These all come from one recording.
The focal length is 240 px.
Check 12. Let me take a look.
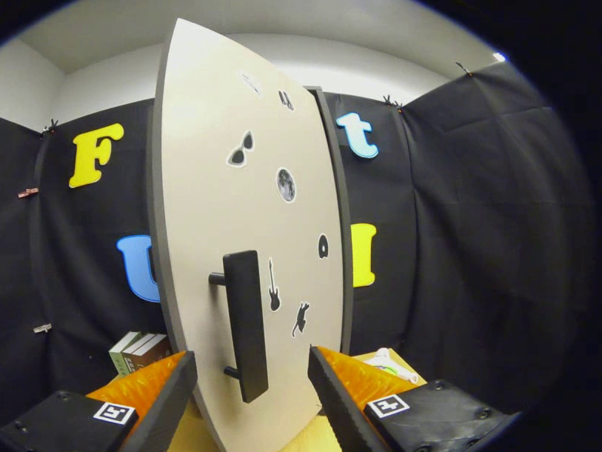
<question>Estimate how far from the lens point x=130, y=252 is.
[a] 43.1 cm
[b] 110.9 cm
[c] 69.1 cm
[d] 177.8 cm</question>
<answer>c</answer>
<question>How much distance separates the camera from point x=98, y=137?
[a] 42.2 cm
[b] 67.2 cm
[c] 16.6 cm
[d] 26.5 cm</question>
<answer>b</answer>
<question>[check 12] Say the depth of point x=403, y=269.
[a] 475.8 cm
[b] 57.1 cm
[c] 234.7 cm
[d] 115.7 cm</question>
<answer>d</answer>
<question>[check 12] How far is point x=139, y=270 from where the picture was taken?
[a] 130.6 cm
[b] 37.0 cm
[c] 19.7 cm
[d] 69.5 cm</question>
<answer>d</answer>
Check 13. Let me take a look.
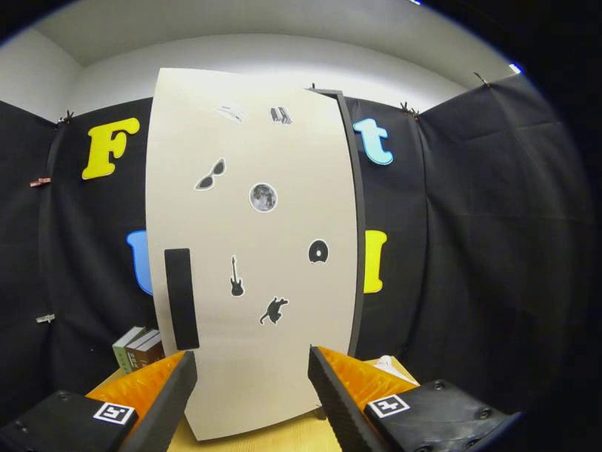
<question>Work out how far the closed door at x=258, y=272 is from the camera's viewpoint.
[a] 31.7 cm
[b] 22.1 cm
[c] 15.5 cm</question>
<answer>a</answer>
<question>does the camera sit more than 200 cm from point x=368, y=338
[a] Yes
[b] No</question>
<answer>b</answer>
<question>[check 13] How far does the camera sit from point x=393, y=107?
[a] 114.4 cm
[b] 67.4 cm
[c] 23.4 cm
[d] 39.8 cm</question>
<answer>a</answer>
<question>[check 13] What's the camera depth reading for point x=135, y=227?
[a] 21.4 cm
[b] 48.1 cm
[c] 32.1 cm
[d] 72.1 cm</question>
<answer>d</answer>
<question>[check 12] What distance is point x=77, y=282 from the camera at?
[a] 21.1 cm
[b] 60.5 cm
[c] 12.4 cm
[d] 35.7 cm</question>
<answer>b</answer>
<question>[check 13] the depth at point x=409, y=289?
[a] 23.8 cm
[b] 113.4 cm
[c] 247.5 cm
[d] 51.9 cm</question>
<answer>b</answer>
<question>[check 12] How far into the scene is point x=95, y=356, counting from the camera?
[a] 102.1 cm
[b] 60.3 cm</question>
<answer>b</answer>
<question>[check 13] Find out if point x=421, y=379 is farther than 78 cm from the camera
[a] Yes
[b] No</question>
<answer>a</answer>
